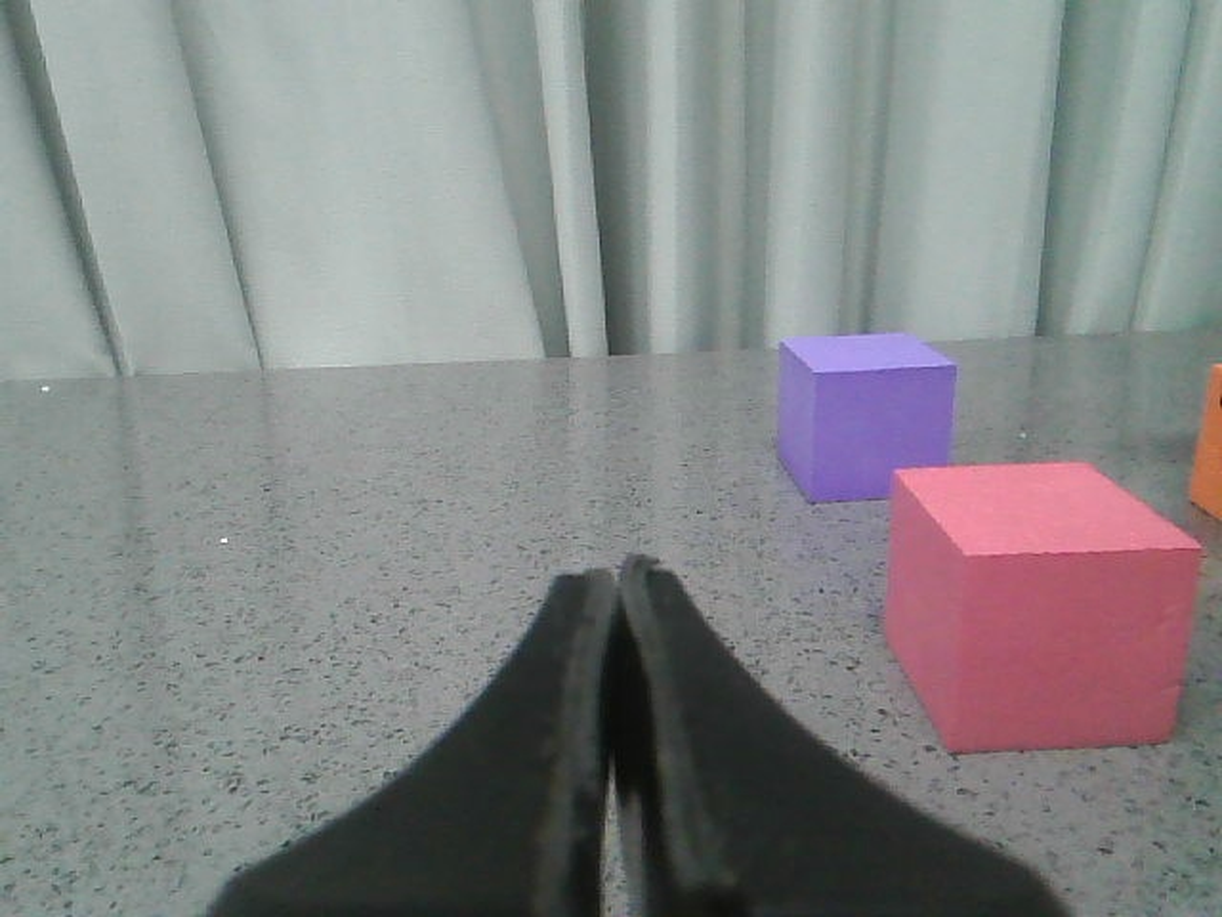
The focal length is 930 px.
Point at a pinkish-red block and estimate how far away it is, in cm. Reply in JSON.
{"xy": [1041, 591], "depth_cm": 23.5}
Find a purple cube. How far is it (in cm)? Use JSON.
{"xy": [867, 400], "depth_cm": 39.4}
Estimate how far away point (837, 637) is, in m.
0.306
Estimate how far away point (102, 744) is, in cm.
26.7
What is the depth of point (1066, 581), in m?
0.234
